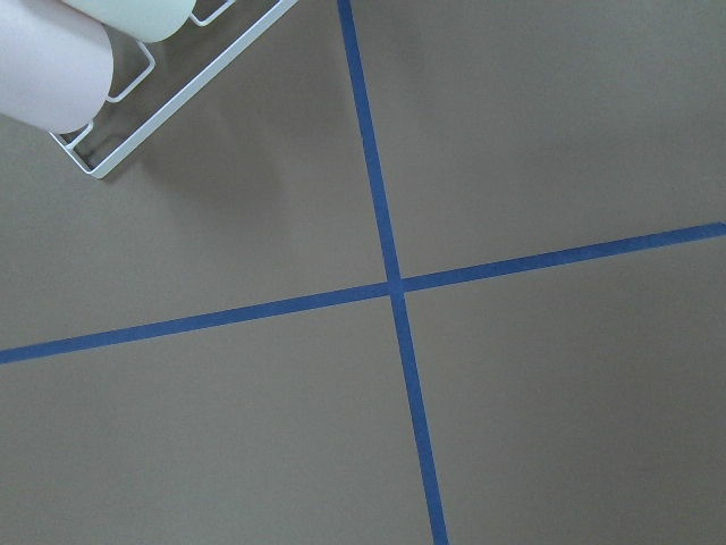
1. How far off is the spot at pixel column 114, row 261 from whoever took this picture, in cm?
Approximately 39.2 cm.
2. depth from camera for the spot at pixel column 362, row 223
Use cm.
Approximately 38.3 cm.
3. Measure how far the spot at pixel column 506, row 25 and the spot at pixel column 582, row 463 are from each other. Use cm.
Approximately 31.7 cm.
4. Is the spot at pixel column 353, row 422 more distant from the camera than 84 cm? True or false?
False.
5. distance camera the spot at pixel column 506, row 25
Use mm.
Approximately 387 mm.
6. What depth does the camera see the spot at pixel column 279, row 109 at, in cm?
Approximately 39.2 cm.
